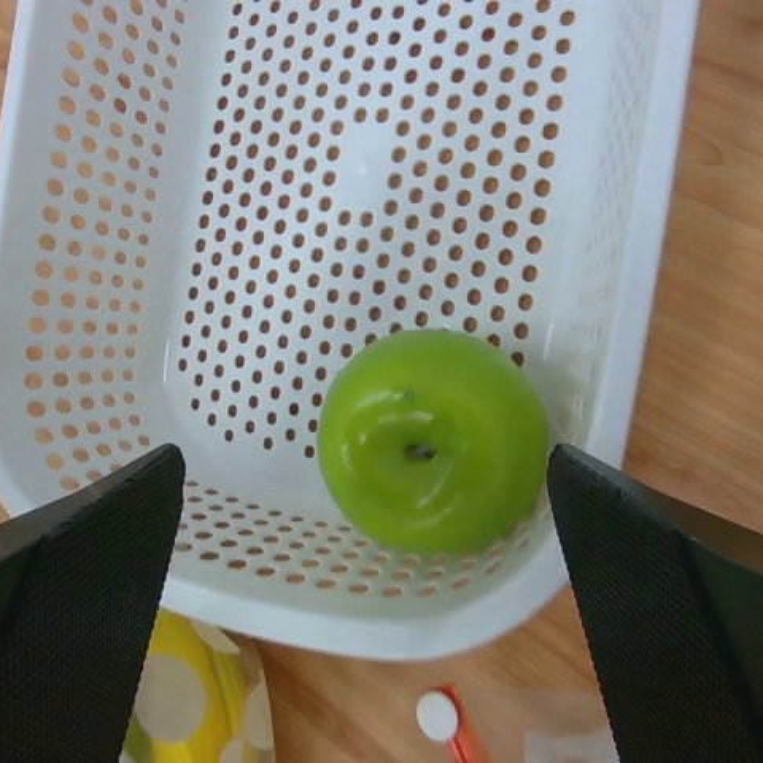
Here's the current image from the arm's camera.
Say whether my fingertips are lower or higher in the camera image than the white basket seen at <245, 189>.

Lower.

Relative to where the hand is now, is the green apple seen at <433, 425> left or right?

Right.

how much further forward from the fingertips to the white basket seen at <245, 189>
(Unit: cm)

18.1 cm.

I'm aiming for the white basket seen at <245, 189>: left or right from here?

Left.

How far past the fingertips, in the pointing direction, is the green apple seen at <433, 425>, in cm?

3.2 cm.

